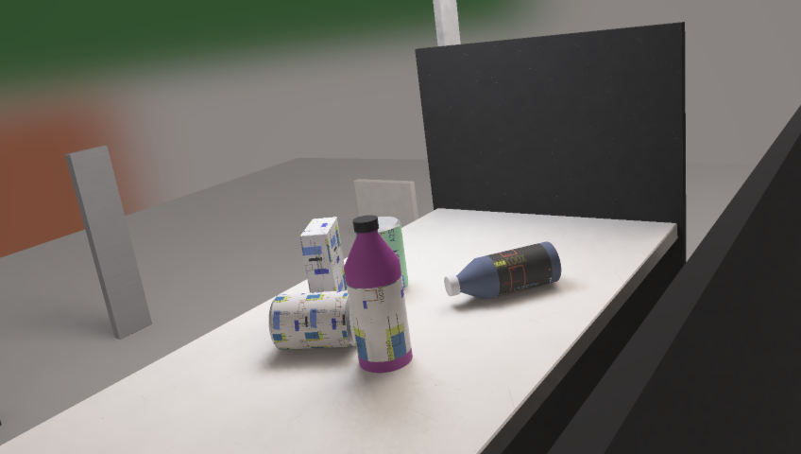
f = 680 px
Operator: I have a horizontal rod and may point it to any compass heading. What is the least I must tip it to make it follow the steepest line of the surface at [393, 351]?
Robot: 90 deg.
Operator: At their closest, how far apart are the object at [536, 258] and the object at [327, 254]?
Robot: 15 centimetres.
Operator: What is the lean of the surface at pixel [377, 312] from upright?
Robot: 0 deg.
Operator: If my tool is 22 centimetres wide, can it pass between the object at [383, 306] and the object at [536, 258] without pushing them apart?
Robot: No.
